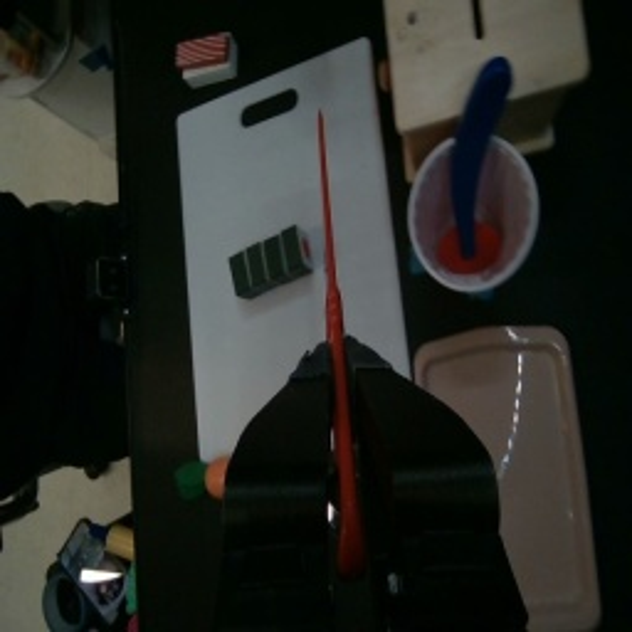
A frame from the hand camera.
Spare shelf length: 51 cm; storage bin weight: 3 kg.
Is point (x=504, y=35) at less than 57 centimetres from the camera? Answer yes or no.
yes
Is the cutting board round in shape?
No, it is not.
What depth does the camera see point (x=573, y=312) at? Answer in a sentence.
The z-distance from the camera to point (x=573, y=312) is 38.8 centimetres.
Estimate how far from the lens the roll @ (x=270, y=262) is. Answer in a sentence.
The roll @ (x=270, y=262) lies at roughly 44.5 centimetres from the camera.
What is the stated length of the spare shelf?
51 cm
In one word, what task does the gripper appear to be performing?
Cutting
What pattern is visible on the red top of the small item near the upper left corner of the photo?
White stripes
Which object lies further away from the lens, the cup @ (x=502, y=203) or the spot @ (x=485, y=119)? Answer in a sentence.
In terms of distance to the camera, between the cup @ (x=502, y=203) and the spot @ (x=485, y=119) the larger belongs to the cup.
